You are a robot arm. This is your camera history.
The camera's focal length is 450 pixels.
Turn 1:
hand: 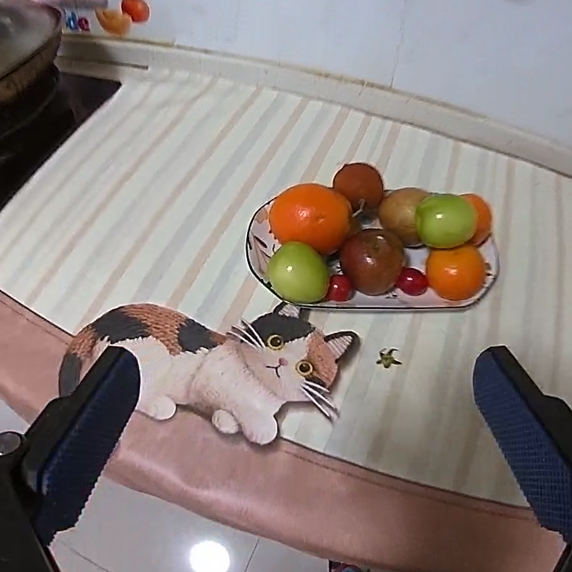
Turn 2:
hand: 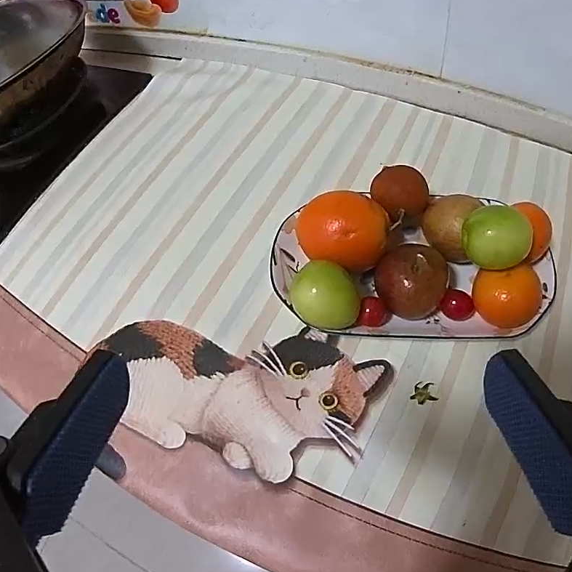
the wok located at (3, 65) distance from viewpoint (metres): 0.46
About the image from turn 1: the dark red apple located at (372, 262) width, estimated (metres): 0.06
